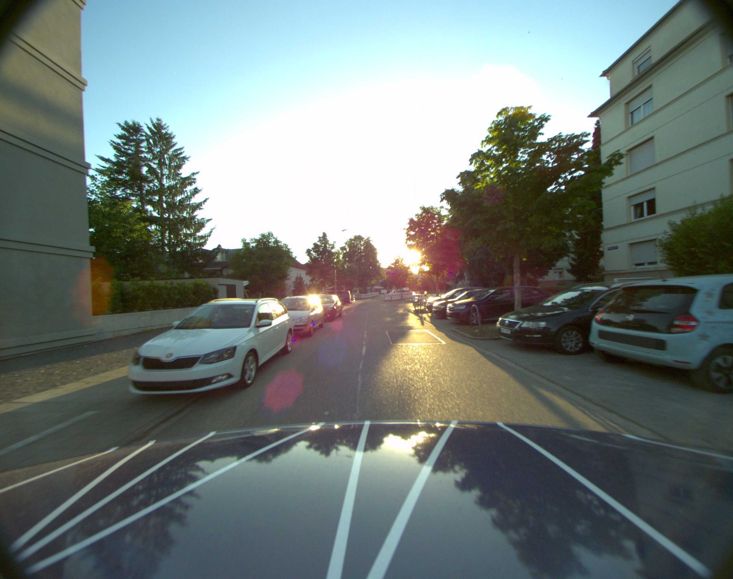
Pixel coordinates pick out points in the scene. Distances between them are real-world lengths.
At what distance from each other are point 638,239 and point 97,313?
28.0 meters

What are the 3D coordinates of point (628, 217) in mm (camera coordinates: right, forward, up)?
(16803, 16597, 4812)

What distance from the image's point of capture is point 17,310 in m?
7.05

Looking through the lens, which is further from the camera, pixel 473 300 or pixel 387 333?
pixel 473 300

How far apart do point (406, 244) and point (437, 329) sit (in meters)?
8.33

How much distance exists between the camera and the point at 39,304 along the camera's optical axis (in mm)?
7532

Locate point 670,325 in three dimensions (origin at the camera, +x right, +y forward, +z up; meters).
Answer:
(4.32, 3.67, -0.47)

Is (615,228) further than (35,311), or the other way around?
(615,228)

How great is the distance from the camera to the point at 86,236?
8.84 meters

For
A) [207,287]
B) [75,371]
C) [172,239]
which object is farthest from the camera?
[172,239]

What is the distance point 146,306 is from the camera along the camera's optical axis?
1164 cm

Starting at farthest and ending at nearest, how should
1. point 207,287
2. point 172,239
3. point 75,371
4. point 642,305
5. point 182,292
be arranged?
point 172,239 > point 207,287 > point 182,292 > point 75,371 > point 642,305

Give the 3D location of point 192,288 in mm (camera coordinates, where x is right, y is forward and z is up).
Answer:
(-9936, 14549, 238)

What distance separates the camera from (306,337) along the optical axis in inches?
390

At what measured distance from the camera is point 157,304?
12218mm

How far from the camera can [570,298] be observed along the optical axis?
6.59 m

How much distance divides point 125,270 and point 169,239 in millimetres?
12022

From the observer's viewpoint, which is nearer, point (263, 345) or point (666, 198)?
point (263, 345)

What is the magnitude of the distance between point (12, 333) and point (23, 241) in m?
2.54

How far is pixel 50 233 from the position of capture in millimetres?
7832

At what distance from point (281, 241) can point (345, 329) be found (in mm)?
23741

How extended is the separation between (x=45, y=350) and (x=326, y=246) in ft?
74.4

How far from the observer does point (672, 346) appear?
3.53 m
